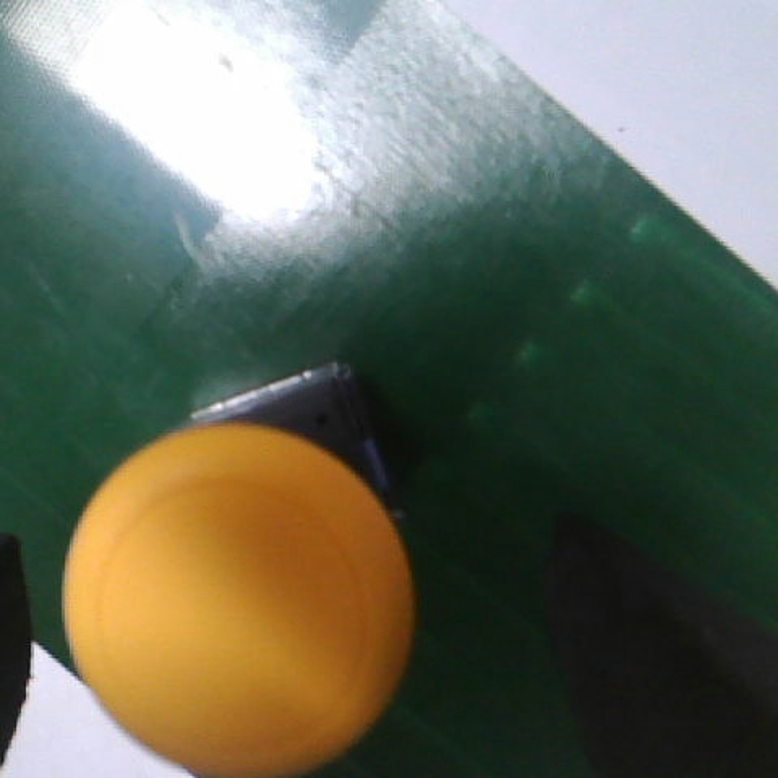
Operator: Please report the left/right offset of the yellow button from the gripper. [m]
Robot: 0.007 m left
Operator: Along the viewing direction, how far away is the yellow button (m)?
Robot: 0.083 m
